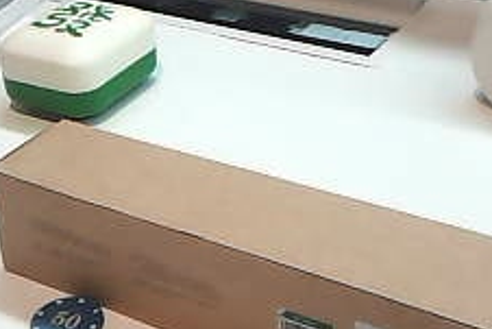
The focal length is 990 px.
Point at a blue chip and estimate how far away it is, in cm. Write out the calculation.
Position in the image: (68, 321)
Opposite edges: (31, 322), (103, 322)
Size in the image = 103 - 31 = 72 px
True size: about 3.8 cm
Distance from the camera = focal length * true size / size in the image = 990 * 3.8 / 72 = 52.2 cm
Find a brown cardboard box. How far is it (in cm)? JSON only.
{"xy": [412, 319], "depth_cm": 41.5}
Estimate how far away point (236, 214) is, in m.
0.479
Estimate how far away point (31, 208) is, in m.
0.525
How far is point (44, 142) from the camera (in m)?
0.555
